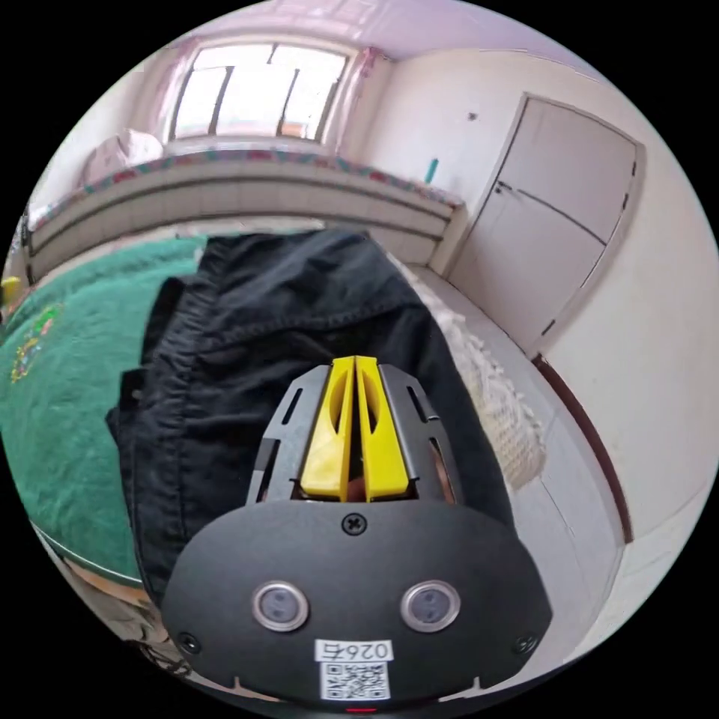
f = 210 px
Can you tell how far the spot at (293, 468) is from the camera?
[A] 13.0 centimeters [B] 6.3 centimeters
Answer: B
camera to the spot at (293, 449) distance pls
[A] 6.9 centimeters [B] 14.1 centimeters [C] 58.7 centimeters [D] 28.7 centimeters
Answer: A
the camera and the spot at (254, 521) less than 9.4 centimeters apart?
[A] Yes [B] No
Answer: A
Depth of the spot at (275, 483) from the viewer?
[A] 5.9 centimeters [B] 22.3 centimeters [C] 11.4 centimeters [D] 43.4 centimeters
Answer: A
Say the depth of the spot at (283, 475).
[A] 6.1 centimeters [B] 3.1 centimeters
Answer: A
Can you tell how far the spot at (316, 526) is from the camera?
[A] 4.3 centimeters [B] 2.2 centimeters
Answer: A
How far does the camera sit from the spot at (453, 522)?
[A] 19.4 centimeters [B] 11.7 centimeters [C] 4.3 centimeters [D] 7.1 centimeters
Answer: C
